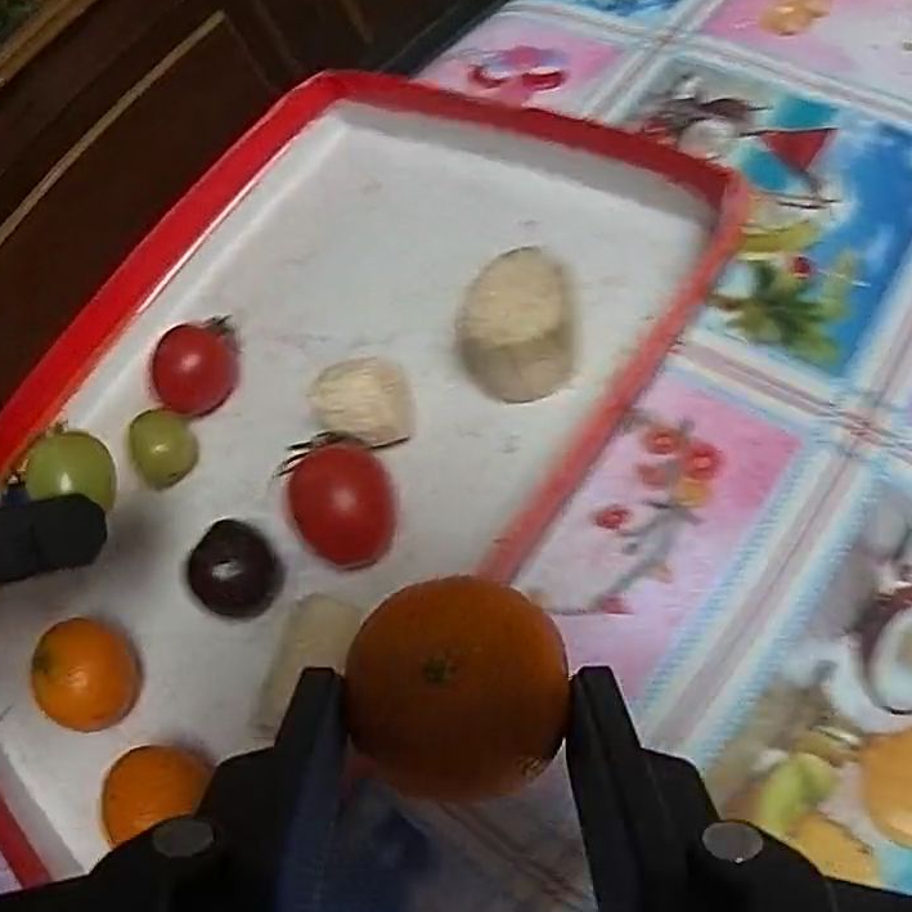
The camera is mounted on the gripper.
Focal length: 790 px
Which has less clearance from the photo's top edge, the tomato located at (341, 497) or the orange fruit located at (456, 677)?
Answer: the tomato
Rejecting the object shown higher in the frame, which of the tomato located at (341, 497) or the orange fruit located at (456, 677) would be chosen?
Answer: the orange fruit
